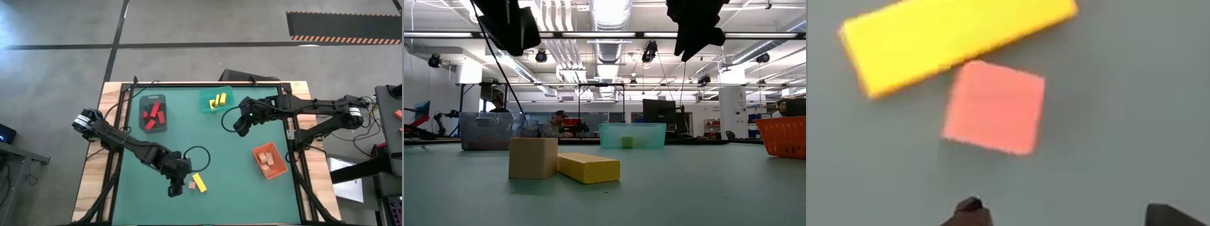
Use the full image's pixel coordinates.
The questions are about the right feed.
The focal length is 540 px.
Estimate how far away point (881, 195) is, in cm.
21.3
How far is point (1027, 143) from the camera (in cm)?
20.0
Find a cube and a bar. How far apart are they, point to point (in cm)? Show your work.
Cube: at (994, 105), depth: about 20.0 cm
Bar: at (960, 23), depth: about 20.6 cm
Difference across the image: about 3.4 cm
Depth difference = 20.6 - 20.0 = 0.6 cm
Straight-line distance = sqrt(difference across the image^2 + depth difference^2) = sqrt(3.4^2 + 0.6^2) = 3.5 cm
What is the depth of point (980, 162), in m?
0.225
